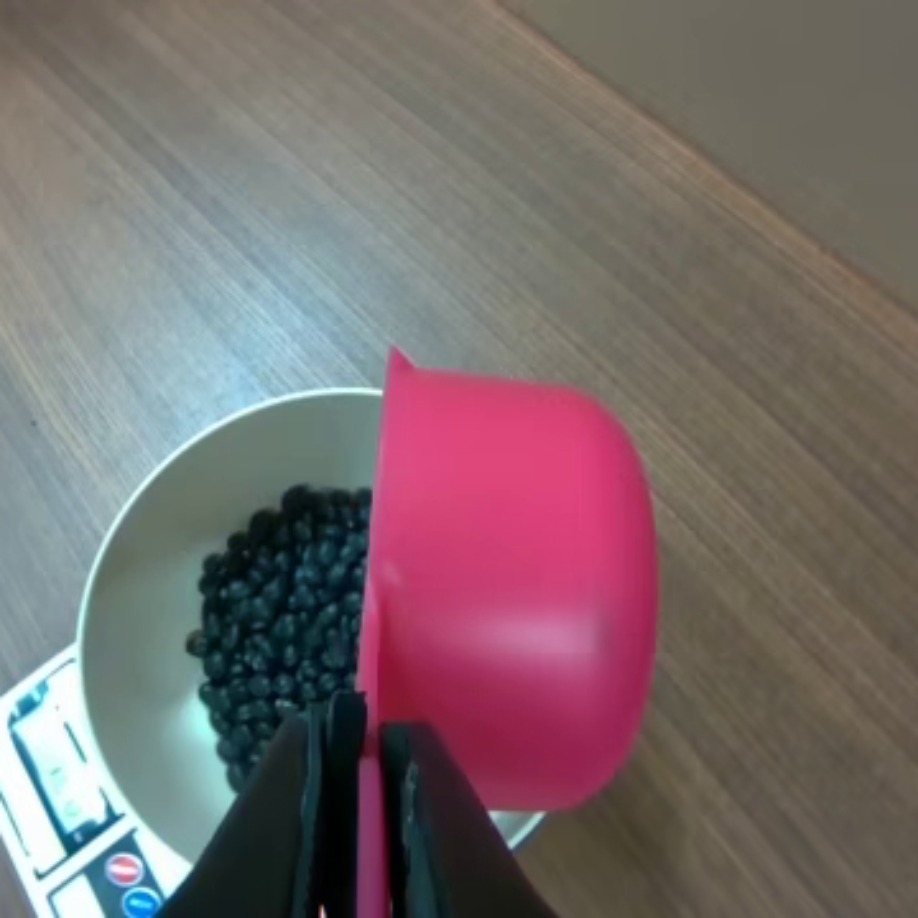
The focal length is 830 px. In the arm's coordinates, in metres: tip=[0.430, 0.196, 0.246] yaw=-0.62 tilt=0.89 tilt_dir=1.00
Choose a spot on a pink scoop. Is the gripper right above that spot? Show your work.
Pink scoop: pixel (513, 559)
Spot straight below the gripper: (359, 761)
Gap right in the picture: about 0.023 m
Gap up in the picture: about 0.032 m
Picture right, in the arm's axes = (cos(yaw), sin(yaw)) = (cos(-0.62), sin(-0.62)) = (0.814, -0.581)
Picture up, in the arm's axes = (-sin(yaw), cos(yaw)) = (0.581, 0.814)
Move = gap right * picture right + gap up * picture up = 0.023 * (0.814, -0.581) + 0.032 * (0.581, 0.814) = (0.037, 0.013) m
New position = tip + move = (0.430, 0.196) + (0.037, 0.013) = (0.467, 0.209) m
Length of the move = sqrt(0.037^2 + 0.013^2) = 0.039 m
Lined up (within 0.02 m)? 0.039 >= 0.02, so no
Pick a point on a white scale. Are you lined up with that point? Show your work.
White scale: pixel (100, 870)
Spot straight below the gripper: (359, 761)
Gap right in the picture: about -0.114 m
Gap up in the picture: about -0.014 m
Picture right, in the arm's axes = (cos(yaw), sin(yaw)) = (cos(-0.62), sin(-0.62)) = (0.814, -0.581)
Picture up, in the arm's axes = (-sin(yaw), cos(yaw)) = (0.581, 0.814)
Move = gap right * picture right + gap up * picture up = -0.114 * (0.814, -0.581) + (-0.014) * (0.581, 0.814) = (-0.101, 0.055) m
New position = tip + move = (0.430, 0.196) + (-0.101, 0.055) = (0.329, 0.251) m
Length of the move = sqrt((-0.101)^2 + 0.055^2) = 0.115 m
Lined up (within 0.02 m)? 0.115 >= 0.02, so no
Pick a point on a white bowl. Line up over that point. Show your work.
White bowl: pixel (294, 442)
Spot straight below the gripper: (359, 761)
Gap right in the picture: about -0.037 m
Gap up in the picture: about 0.133 m
Picture right, in the arm's axes = (cos(yaw), sin(yaw)) = (cos(-0.62), sin(-0.62)) = (0.814, -0.581)
Picture up, in the arm's axes = (-sin(yaw), cos(yaw)) = (0.581, 0.814)
Move = gap right * picture right + gap up * picture up = -0.037 * (0.814, -0.581) + 0.133 * (0.581, 0.814) = (0.047, 0.130) m
New position = tip + move = (0.430, 0.196) + (0.047, 0.130) = (0.477, 0.326) m
Length of the move = sqrt(0.047^2 + 0.130^2) = 0.138 m
Already lined up (within 0.02 m)? 0.138 >= 0.02, so no
